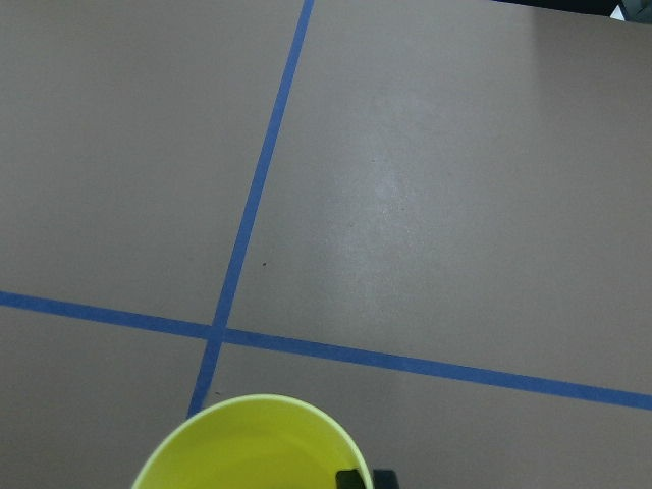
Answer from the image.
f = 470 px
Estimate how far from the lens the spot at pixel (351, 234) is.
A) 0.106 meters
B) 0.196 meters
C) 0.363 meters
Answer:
C)
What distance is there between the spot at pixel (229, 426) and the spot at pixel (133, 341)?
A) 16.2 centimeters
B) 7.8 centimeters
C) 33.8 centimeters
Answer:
A)
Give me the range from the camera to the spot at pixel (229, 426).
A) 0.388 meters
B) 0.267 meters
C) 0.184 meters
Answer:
C)
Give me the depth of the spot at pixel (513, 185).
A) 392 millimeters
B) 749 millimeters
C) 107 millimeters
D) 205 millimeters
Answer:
A)
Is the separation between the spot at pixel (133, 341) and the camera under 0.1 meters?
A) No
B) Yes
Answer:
A)
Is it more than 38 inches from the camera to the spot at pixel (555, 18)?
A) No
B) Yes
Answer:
A)
